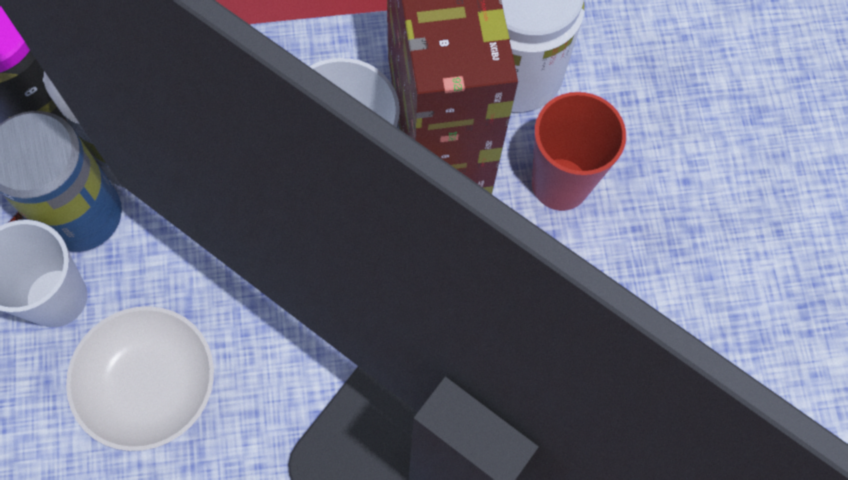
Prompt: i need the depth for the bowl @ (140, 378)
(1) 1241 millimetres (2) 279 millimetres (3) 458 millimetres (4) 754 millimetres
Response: 4

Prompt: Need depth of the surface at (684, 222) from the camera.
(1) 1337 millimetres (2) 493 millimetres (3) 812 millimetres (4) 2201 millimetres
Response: 3

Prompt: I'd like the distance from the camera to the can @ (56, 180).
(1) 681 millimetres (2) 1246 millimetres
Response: 1

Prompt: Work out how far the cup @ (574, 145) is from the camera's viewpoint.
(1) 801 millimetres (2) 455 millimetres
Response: 1

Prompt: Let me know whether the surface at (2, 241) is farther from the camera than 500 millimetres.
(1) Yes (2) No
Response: 1

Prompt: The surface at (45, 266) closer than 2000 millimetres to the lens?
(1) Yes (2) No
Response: 1

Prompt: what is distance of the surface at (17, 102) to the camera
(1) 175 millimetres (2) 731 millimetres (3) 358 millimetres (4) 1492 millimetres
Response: 2

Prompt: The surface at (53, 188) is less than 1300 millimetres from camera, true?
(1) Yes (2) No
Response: 1

